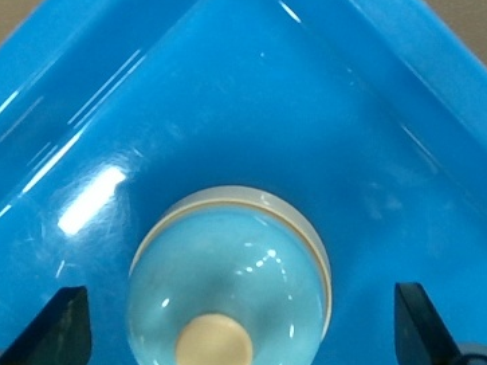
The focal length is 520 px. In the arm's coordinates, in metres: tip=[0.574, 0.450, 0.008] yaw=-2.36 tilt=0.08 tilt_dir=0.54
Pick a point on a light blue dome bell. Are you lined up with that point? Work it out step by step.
Light blue dome bell: at (228, 311)
Going straight down, the gripper lands at: (241, 294)
Gap right in the image: about 0.001 m
Gap up in the image: about 0.010 m (measured in the arm's xy plane; from this camera angle, the point appears below the landing spot)
Image right, in the arm's axes = (cos(yaw), sin(yaw)) = (cos(-2.36), sin(-2.36)) = (-0.710, -0.704)
Image up, in the arm's axes = (-sin(yaw), cos(yaw)) = (0.704, -0.710)
Move = gap right * image right + gap up * image up = 0.001 * (-0.710, -0.704) + 0.010 * (0.704, -0.710) = (0.006, -0.008) m
Goal = tip + move = (0.574, 0.450) + (0.006, -0.008) = (0.580, 0.442) m
Length of the move = sqrt(0.006^2 + (-0.008)^2) = 0.010 m
Lined up (within 0.02 m)? 0.010 < 0.02, so yes
